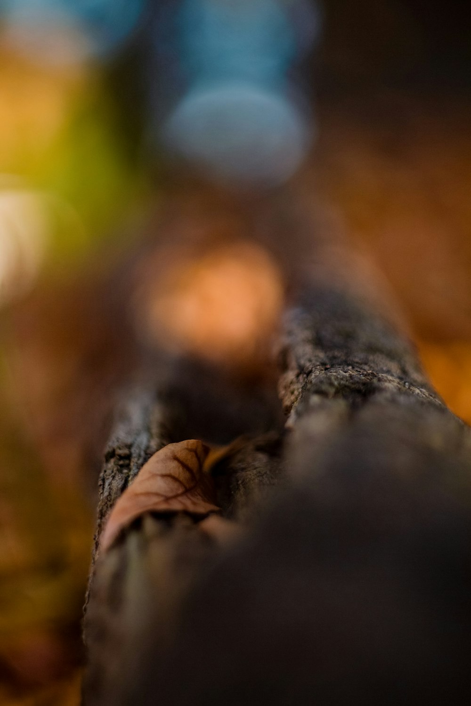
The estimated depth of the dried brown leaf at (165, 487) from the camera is 16.7 centimetres.
